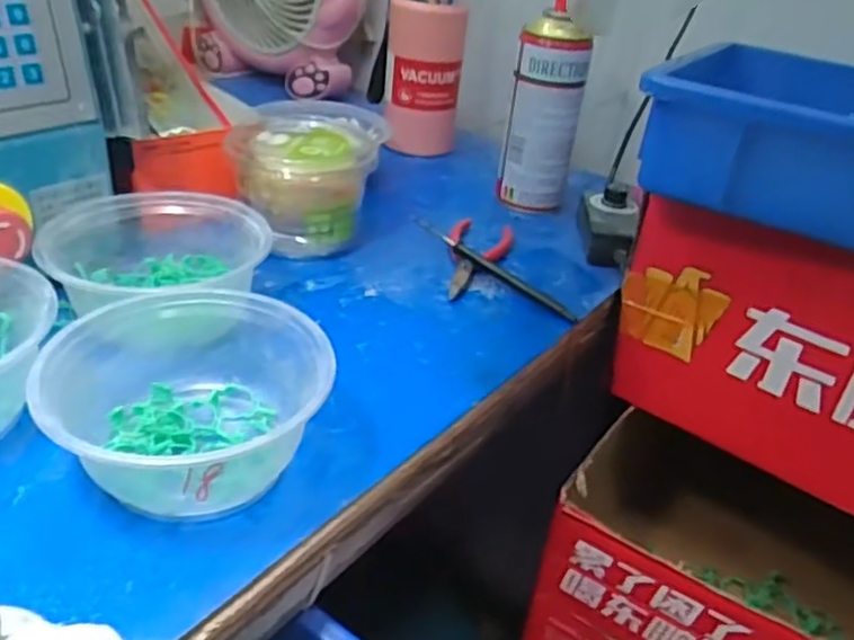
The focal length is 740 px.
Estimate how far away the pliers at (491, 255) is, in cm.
59.2
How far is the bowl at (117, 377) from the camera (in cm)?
37.7
